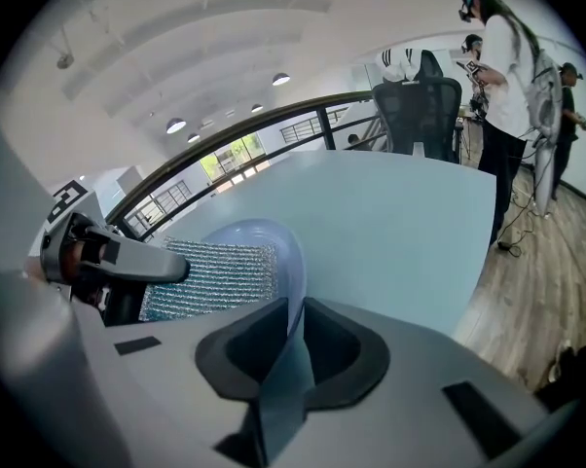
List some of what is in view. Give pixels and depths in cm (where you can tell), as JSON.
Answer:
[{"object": "scrubber", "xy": [211, 275], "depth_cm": 13.6}, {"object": "office chair", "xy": [416, 106]}]

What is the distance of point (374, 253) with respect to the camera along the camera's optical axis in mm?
162

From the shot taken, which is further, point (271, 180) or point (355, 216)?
point (271, 180)

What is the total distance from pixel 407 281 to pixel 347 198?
0.593ft

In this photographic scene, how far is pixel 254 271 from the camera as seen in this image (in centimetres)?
14.8

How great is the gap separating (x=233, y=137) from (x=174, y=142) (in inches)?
249.29

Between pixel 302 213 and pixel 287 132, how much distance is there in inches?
289.50

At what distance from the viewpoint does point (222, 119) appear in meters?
4.662

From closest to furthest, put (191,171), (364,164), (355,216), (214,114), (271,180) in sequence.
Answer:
(355,216) → (364,164) → (271,180) → (214,114) → (191,171)

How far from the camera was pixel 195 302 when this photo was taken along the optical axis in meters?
0.130

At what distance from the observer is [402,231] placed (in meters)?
0.166

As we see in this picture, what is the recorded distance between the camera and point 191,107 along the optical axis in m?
3.521

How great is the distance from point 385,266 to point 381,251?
0.070 ft

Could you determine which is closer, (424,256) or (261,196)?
(424,256)

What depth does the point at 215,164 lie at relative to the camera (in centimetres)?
579.2

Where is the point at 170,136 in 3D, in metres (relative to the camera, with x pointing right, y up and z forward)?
(-4.576, 3.567, 3.914)

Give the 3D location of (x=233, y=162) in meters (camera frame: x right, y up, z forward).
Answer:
(-2.721, 3.195, 5.989)

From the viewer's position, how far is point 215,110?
419.3 cm
